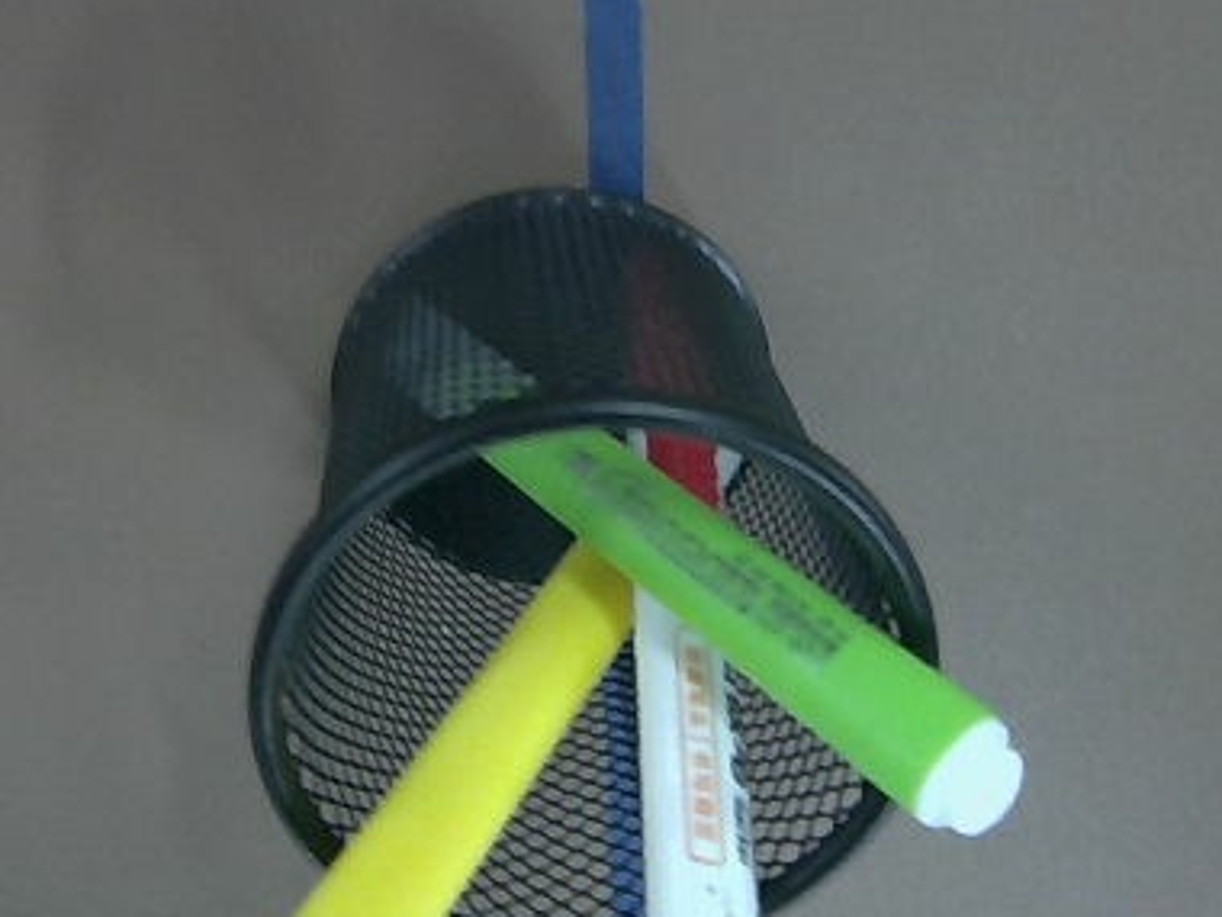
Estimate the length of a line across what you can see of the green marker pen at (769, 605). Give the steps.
Actual size ≈ 1.4 cm
Opposite edges: (728, 657), (796, 572)
Size in pixels = √((796 - 728)² + (657 - 572)²) = 109 px
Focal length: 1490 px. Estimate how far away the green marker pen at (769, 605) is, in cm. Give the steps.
Depth = focal length × actual size / size in pixels = 1490 × 1.4 / 109 = 19.1 cm
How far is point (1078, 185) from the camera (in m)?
0.269
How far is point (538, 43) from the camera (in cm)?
25.5
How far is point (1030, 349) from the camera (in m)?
0.281
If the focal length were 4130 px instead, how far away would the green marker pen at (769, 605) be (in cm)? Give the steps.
Depth = focal length × actual size / size in pixels = 4130 × 1.4 / 109 = 53.0 cm
